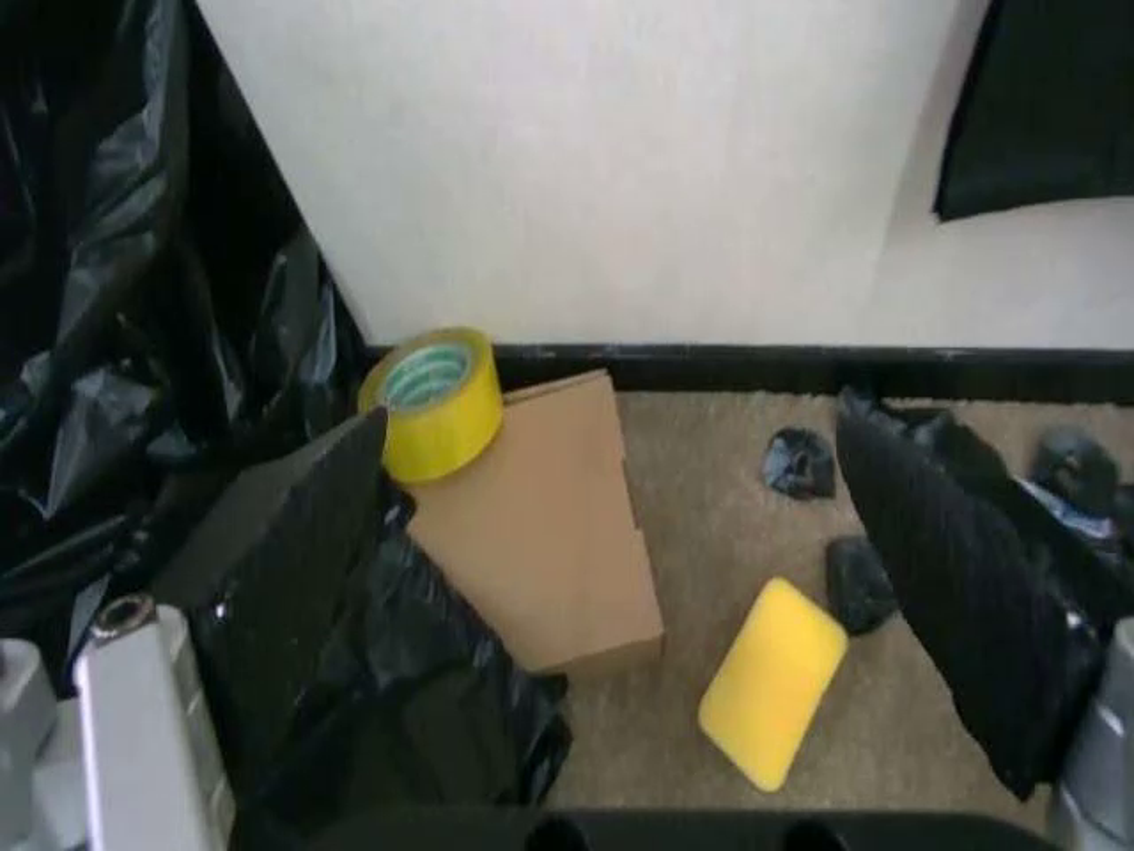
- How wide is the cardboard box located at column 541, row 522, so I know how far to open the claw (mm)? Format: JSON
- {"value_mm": 167}
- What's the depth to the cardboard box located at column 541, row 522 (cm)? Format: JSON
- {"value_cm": 47.0}
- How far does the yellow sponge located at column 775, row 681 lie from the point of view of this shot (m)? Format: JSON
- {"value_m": 0.427}
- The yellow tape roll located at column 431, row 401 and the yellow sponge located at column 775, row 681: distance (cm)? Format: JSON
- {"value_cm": 31.2}
